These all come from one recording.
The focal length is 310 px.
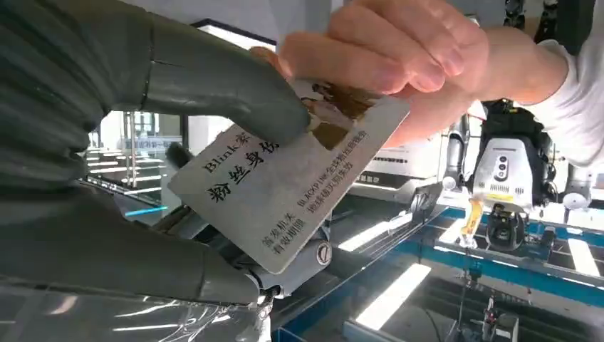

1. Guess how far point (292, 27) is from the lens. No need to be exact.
1.2 m
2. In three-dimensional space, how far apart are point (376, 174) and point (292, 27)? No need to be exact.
7.1 m
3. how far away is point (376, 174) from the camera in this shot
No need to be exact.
8.0 m
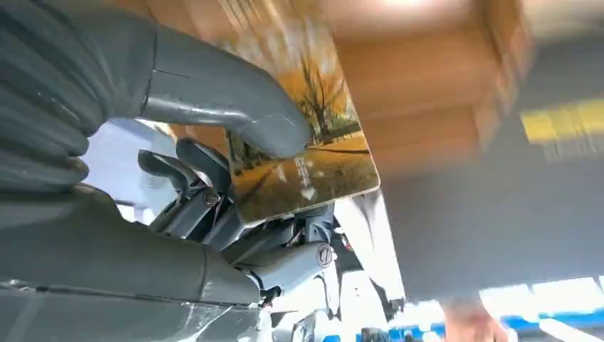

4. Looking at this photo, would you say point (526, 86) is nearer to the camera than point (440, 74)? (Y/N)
N
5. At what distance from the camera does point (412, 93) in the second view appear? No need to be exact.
0.2 m
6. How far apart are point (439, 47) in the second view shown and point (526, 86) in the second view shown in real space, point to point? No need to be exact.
0.2 m
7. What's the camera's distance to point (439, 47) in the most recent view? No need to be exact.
0.2 m
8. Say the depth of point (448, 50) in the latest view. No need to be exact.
0.2 m
